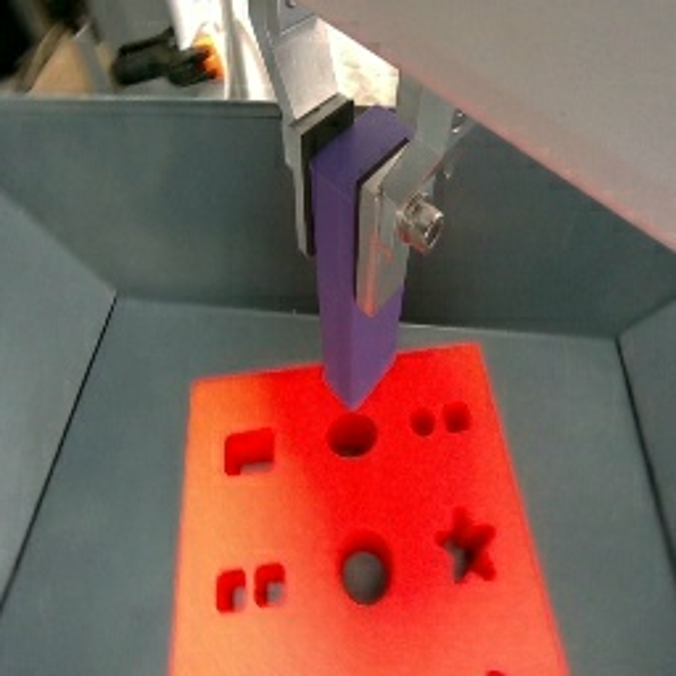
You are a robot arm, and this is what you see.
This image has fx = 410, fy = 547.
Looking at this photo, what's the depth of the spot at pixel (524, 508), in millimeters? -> 323 mm.
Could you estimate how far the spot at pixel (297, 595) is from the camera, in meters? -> The spot at pixel (297, 595) sits about 0.256 m away.
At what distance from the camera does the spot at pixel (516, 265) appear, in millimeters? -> I'd say 356 mm.
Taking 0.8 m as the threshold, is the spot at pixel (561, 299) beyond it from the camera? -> no
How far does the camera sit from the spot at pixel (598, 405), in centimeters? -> 35.8 cm or so.
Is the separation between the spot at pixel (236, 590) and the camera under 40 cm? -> yes
